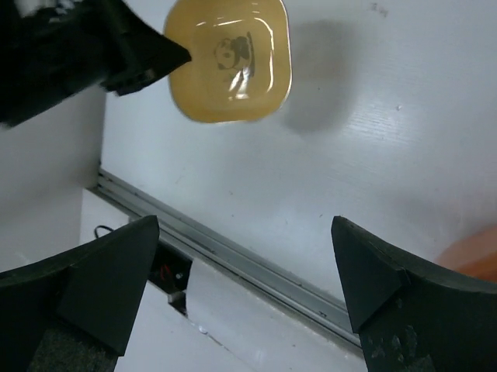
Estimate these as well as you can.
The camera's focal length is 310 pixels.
[request] What distance along the pointing axis separates the jaws from the yellow plate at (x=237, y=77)?
[reply] 248 mm
[request] How far to the side of the end effector does the yellow plate lie?
[reply] Left 17 mm
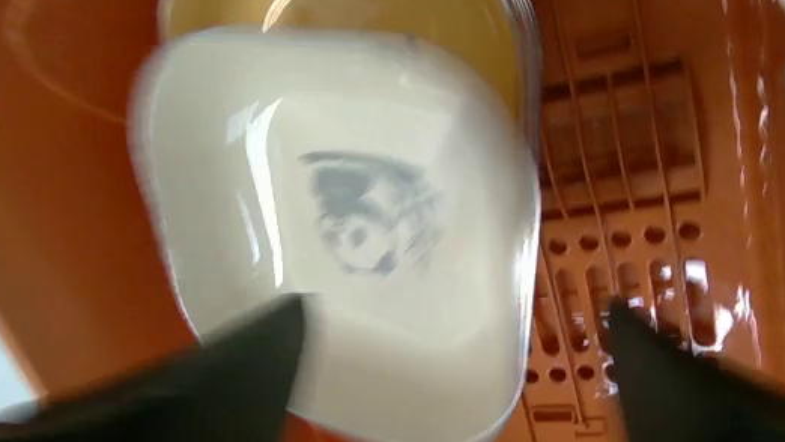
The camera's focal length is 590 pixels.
[request] What distance along the pointing axis separates the jaws from the orange plastic bin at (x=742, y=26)?
[reply] 140 mm
[request] How far to the side of the end effector does the orange plastic bin lie?
[reply] Right 114 mm
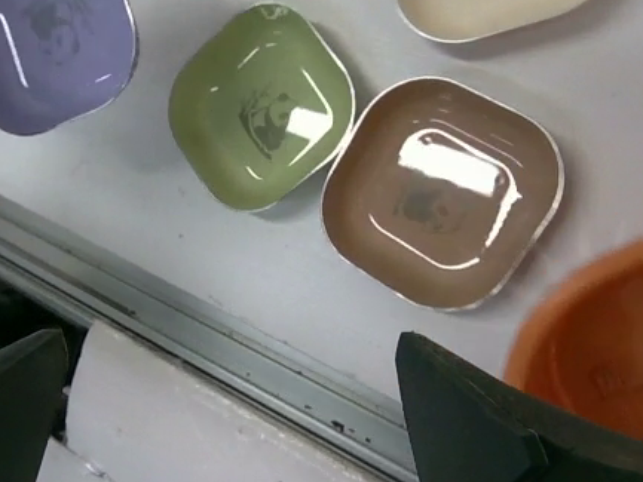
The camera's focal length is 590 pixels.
[request] What distance along the pointing axis separates the jaws from the green plate at (x=262, y=107)?
[reply] 337 mm
[request] How far to the side of the end effector does the brown plate at (x=447, y=181) lie?
[reply] Right 148 mm
